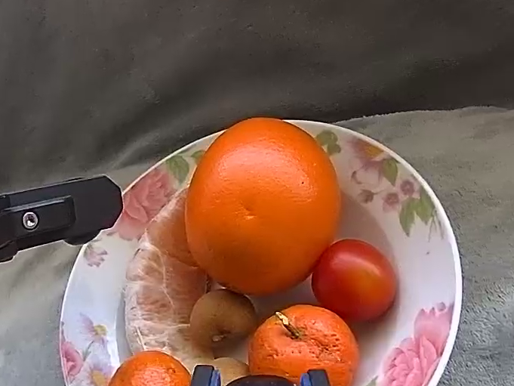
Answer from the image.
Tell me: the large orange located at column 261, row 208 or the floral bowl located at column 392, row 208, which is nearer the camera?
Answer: the large orange
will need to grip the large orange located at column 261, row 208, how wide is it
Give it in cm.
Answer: 6.2 centimeters
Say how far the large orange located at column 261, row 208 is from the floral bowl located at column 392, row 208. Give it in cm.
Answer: 6.3 centimeters
